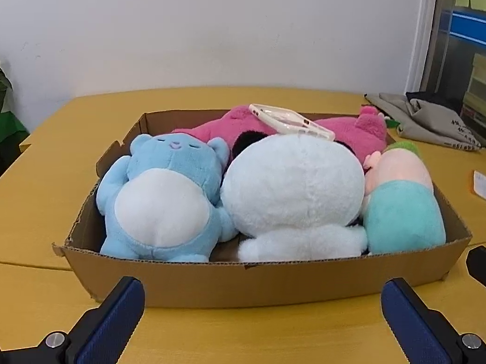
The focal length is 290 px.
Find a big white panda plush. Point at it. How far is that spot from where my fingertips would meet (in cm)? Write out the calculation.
Where the fingertips would meet: pixel (261, 270), depth ≈ 13.1 cm
Big white panda plush: pixel (291, 192), depth ≈ 26.5 cm
Forward = object depth - fingertip depth = 26.5 - 13.1 = 13.4 cm
Right of the fingertips ≈ 2.7 cm
Down from the fingertips ≈ -3.8 cm
Distance = √(forward² + right² + down²) = √(13.4² + 2.7² + (-3.8)²) = 14.2 cm
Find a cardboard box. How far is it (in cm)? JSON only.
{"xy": [221, 282], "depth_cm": 24.0}
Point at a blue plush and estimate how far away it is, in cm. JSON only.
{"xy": [159, 204], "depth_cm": 26.2}
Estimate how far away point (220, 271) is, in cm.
22.8
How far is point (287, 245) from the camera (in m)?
0.272
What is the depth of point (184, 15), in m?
0.768
